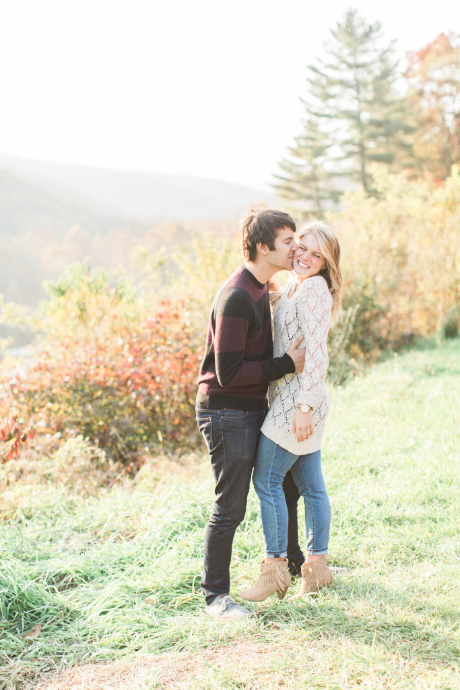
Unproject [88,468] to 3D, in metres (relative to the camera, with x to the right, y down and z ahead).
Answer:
(-1.24, 1.08, 4.55)

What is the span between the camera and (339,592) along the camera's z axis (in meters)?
2.48

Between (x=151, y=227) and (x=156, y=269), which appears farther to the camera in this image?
(x=151, y=227)

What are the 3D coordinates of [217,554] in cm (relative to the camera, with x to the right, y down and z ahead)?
(-6, 95, 237)

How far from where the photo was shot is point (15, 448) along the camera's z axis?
4773 mm

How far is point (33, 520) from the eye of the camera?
3.47m

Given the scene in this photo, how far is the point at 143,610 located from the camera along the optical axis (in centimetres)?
247

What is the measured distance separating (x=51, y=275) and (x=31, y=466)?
27355 millimetres

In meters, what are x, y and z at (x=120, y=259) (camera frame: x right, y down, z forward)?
(-6.65, -5.19, 31.64)

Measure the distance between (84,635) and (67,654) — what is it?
0.46ft

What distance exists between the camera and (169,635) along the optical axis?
2.28 m

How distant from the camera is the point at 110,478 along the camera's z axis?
4.65 metres

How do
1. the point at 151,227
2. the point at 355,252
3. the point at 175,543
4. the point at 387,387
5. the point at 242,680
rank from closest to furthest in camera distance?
the point at 242,680, the point at 175,543, the point at 387,387, the point at 355,252, the point at 151,227

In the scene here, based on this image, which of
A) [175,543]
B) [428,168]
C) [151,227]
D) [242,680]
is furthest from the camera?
[151,227]

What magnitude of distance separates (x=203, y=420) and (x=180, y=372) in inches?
125

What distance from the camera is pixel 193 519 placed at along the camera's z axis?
3221 millimetres

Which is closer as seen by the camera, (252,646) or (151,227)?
(252,646)

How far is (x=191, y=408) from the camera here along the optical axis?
573 cm

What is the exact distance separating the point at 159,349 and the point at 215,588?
139 inches

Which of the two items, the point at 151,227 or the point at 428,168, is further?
the point at 151,227

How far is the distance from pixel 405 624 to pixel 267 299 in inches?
60.0

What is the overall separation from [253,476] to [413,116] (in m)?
30.4

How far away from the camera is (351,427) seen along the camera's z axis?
4695mm
